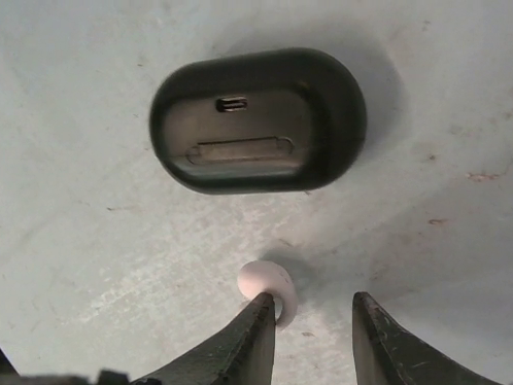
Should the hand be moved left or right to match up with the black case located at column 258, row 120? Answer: Hmm, left.
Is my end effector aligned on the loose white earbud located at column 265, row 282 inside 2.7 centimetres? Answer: Yes.
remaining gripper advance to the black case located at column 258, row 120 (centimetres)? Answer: Approx. 2 centimetres.
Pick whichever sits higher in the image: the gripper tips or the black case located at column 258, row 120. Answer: The black case located at column 258, row 120 is higher in the image.
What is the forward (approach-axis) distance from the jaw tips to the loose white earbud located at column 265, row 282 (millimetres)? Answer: Approximately 8 millimetres.
